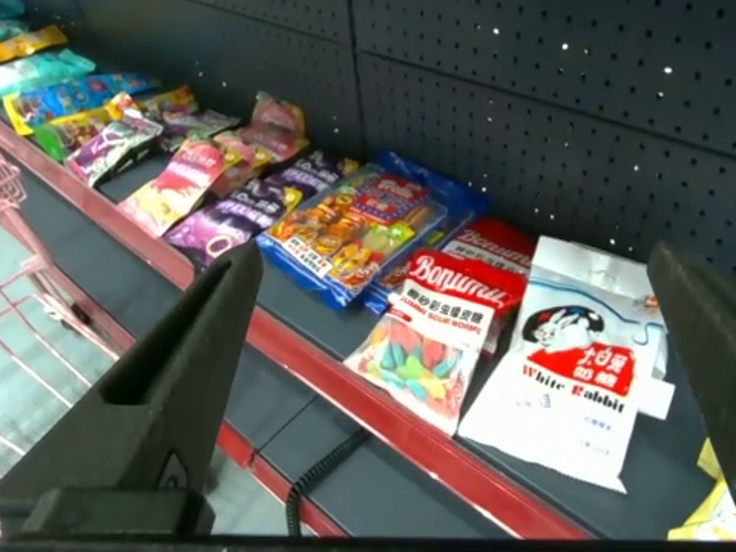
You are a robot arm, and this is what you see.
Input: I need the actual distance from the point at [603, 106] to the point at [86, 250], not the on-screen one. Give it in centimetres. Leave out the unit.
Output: 117.6
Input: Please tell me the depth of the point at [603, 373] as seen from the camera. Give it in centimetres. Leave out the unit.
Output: 41.6
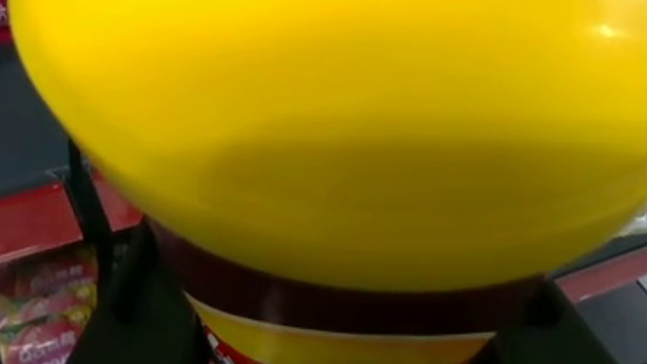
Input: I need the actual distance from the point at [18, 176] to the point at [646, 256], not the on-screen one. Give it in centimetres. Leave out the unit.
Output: 78.4
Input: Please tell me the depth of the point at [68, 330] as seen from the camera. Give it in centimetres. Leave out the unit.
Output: 65.4
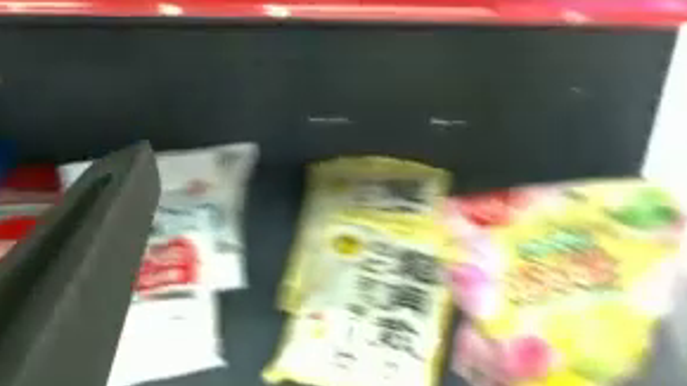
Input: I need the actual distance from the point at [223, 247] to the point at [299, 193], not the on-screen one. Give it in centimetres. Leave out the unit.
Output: 11.2
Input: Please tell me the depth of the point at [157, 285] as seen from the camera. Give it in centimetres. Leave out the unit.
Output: 66.7
